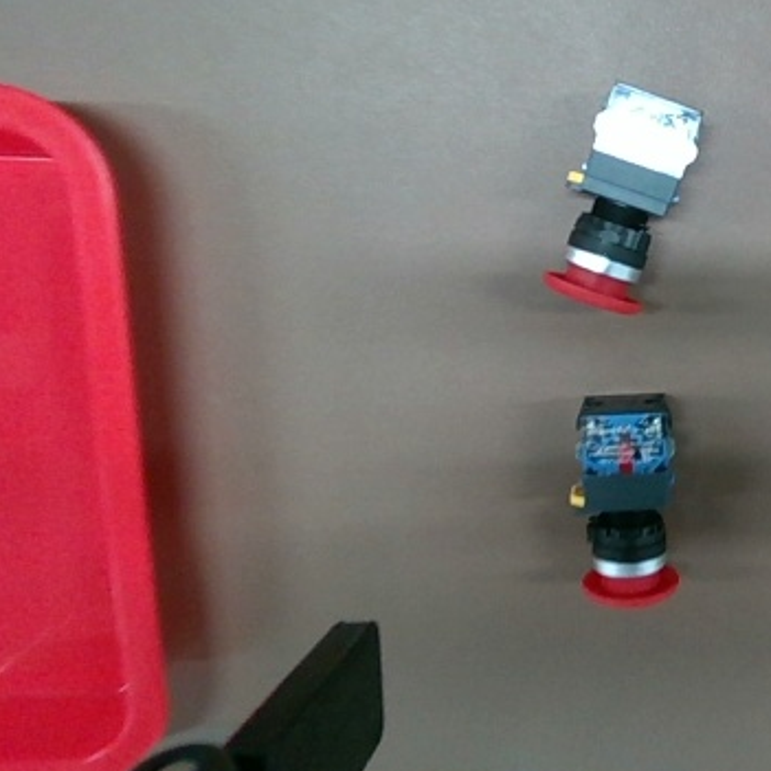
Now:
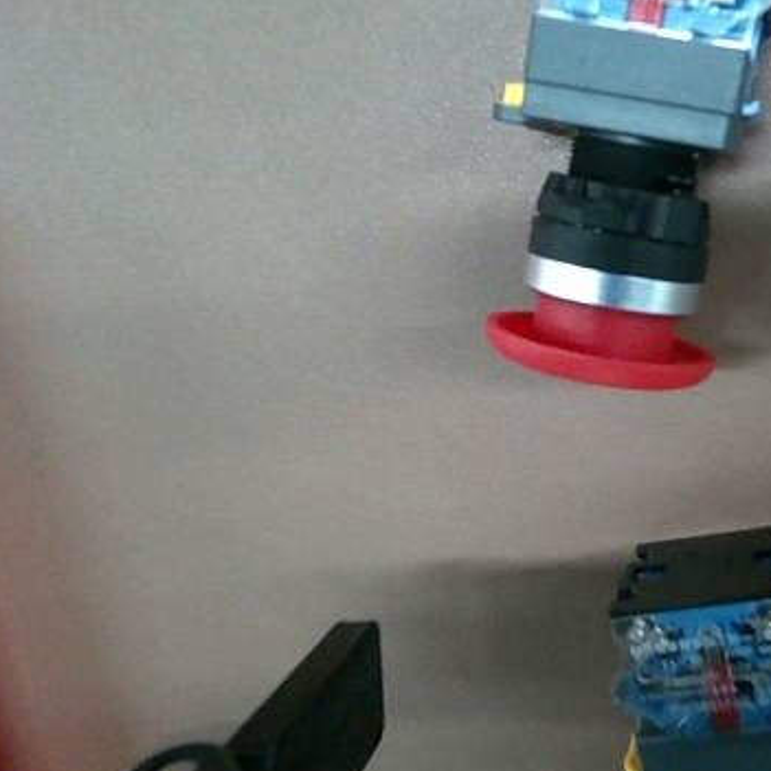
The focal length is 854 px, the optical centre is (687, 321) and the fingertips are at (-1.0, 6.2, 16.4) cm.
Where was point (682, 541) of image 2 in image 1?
[608, 396]
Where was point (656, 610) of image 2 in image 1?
[601, 414]
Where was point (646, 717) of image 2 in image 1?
[589, 465]
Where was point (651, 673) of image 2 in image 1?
[594, 444]
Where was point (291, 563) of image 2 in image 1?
[401, 393]
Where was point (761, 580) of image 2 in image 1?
[649, 407]
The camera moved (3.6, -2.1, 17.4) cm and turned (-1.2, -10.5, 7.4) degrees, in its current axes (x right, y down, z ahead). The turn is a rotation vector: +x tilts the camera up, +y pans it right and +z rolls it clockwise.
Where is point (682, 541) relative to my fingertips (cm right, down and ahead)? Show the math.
Match in image 1: (608, 396)
Lens distortion: small
With the camera's turn undone = (608, 396) rotated by (1.2, 10.5, -7.4) degrees = (774, 377)
Disparity in y = 377 - 541 = -164 px
Pixels from centre = 377 - 321 = 56 px
Depth = (focal length * move down - pixels from centre * move ahead) / disparity = (854 * (-2.1) - 56 * 17.4) / (-164) = (-1793.4 - 974.4) / (-164) = -2767.8 / (-164) = 16.9 cm
Right of the camera = (x - centre x) * depth / focal length = (682 - 687) * 16.9 / 854 = -0.1 cm
Down from the camera = (y - centre y) * depth / focal length = (541 - 321) * 16.9 / 854 = 4.4 cm
Offset = (right, down, depth) - fingertips = (-0.1, 4.4, 16.9) - (-1.0, 6.2, 16.4) = (0.9, -1.8, 0.5) cm
Between the fingers? no
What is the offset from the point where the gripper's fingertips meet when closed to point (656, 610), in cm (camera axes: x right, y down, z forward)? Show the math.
Match in image 1: (601, 414)
Lens distortion: small
With the camera's turn undone = (601, 414) rotated by (1.2, 10.5, -7.4) degrees = (769, 396)
Disparity in y = 396 - 610 = -214 px
Pixels from centre = 396 - 321 = 75 px
Depth = (focal length * move down - pixels from centre * move ahead) / disparity = (854 * (-2.1) - 75 * 17.4) / (-214) = (-1793.4 - 1305) / (-214) = -3098.4 / (-214) = 14.5 cm
Right of the camera = (x - centre x) * depth / focal length = (656 - 687) * 14.5 / 854 = -0.5 cm
Down from the camera = (y - centre y) * depth / focal length = (610 - 321) * 14.5 / 854 = 4.9 cm
Offset = (right, down, depth) - fingertips = (-0.5, 4.9, 14.5) - (-1.0, 6.2, 16.4) = (0.5, -1.3, -1.9) cm
Between the fingers? maybe
